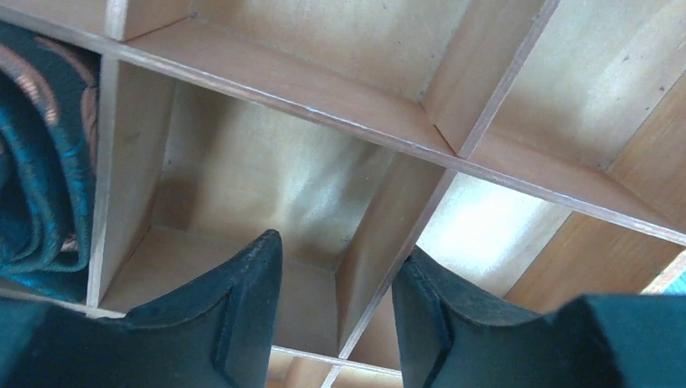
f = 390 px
Query: please estimate depth for the point at column 91, row 142
I need it in centimeters. Just the number.
Result: 8.7
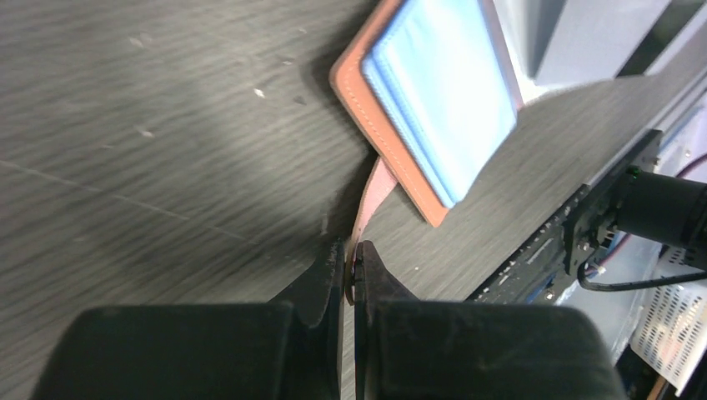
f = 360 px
Query: please estimate depth for the point at column 197, row 56
I need it in centimeters. Just the number.
Result: 9.8
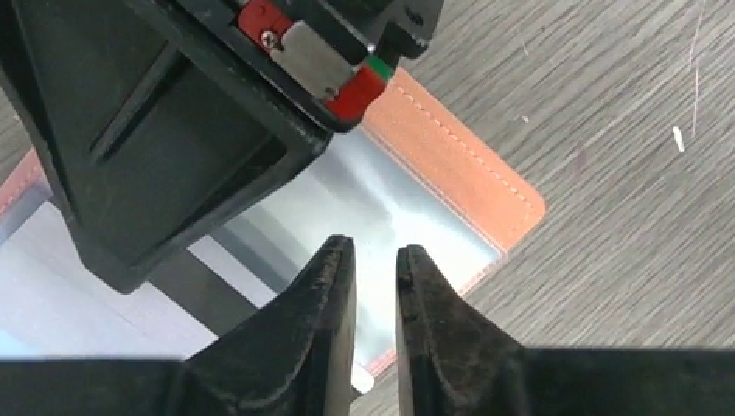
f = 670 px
Query: please estimate depth for the point at column 448, row 39
I need it in centimeters. Just the number.
Result: 18.2
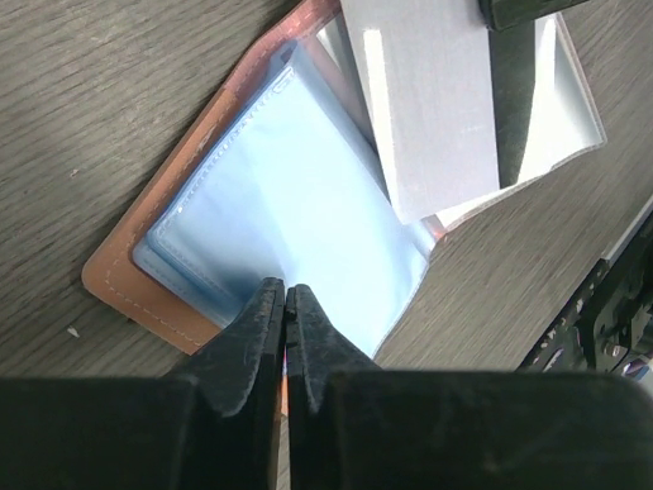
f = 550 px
Query: please estimate depth for the point at column 182, row 227
I need it in centimeters. Just the number.
Result: 12.9
